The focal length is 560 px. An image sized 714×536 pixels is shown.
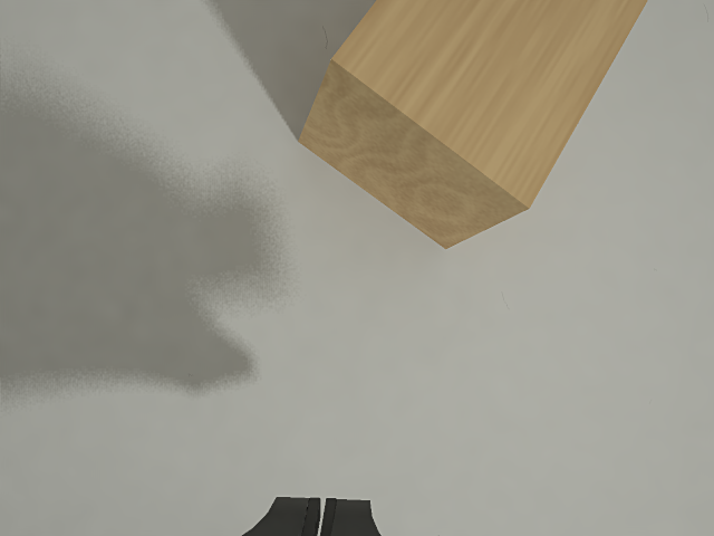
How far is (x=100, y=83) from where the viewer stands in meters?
0.153

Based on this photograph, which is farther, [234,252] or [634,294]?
[634,294]

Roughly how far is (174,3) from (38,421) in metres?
0.119

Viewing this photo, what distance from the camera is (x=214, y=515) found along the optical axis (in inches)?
5.59

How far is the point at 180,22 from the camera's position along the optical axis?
0.161m

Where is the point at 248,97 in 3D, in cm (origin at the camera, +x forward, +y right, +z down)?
(16.3, -3.2, -4.9)

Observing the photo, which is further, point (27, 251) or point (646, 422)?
point (646, 422)

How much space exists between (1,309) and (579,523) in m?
0.170

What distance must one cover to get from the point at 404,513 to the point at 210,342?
0.233ft

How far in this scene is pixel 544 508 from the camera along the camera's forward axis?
0.165 m

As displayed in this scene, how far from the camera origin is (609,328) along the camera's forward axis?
18.1cm

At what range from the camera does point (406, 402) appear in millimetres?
160

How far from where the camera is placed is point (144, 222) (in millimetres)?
149

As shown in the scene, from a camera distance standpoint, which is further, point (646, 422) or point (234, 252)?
point (646, 422)

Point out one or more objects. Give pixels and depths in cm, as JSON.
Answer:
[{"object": "block", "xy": [462, 103], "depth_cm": 12.6}]

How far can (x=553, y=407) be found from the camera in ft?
0.562

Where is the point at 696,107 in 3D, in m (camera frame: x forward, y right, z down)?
(0.206, 0.125, -0.059)

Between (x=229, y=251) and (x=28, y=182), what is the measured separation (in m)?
0.053
